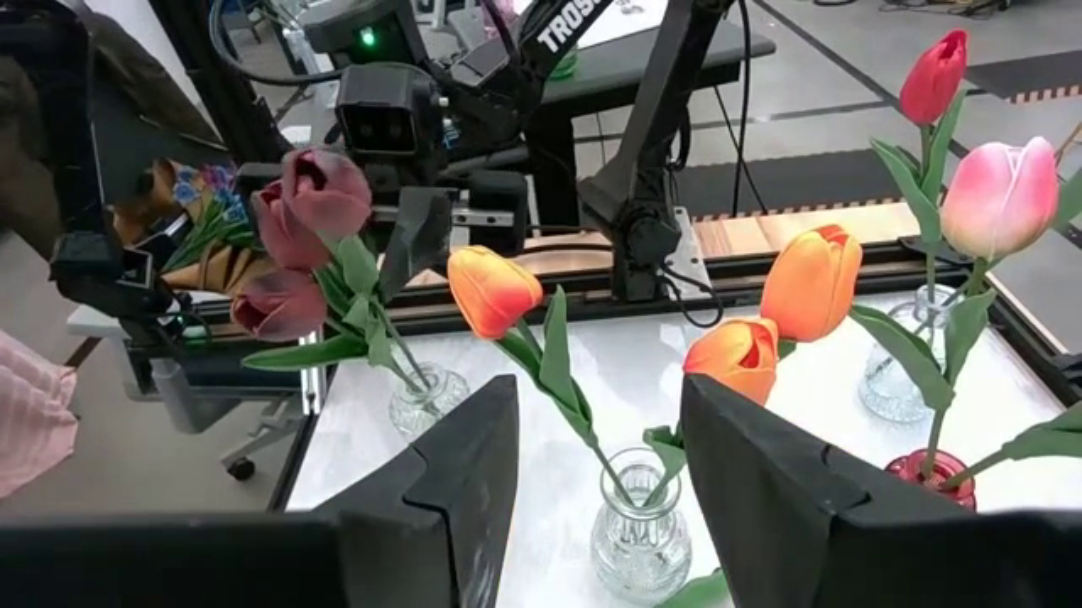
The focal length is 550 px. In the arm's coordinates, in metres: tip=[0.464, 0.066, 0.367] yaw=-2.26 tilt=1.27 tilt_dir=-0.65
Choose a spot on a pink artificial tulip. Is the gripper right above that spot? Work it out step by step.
Pink artificial tulip: pixel (998, 211)
Going straight down, the gripper lands: below the image
Gap right in the image: about 0.152 m
Gap up in the image: about 0.106 m
Image right, in the arm's axes = (cos(yaw), sin(yaw)) = (cos(-2.26), sin(-2.26)) = (-0.636, -0.772)
Image up, in the arm's axes = (-sin(yaw), cos(yaw)) = (0.772, -0.636)
Move = gap right * image right + gap up * image up = 0.152 * (-0.636, -0.772) + 0.106 * (0.772, -0.636) = (-0.015, -0.185) m
Target = tip + move = (0.464, 0.066) + (-0.015, -0.185) = (0.449, -0.119) m
Length of the move = sqrt((-0.015)^2 + (-0.185)^2) = 0.186 m
Lined up (within 0.02 m)? 0.186 >= 0.02, so no
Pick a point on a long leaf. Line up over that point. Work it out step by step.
Long leaf: pixel (903, 345)
Going straight down, the gripper lands: below the image
Gap right in the image: about 0.144 m
Gap up in the image: about 0.118 m
Image right, in the arm's axes = (cos(yaw), sin(yaw)) = (cos(-2.26), sin(-2.26)) = (-0.636, -0.772)
Image up, in the arm's axes = (-sin(yaw), cos(yaw)) = (0.772, -0.636)
Move = gap right * image right + gap up * image up = 0.144 * (-0.636, -0.772) + 0.118 * (0.772, -0.636) = (0.000, -0.186) m
Target = tip + move = (0.464, 0.066) + (0.000, -0.186) = (0.464, -0.120) m
Length of the move = sqrt(0.000^2 + (-0.186)^2) = 0.186 m
Already lined up (within 0.02 m)? 0.186 >= 0.02, so no
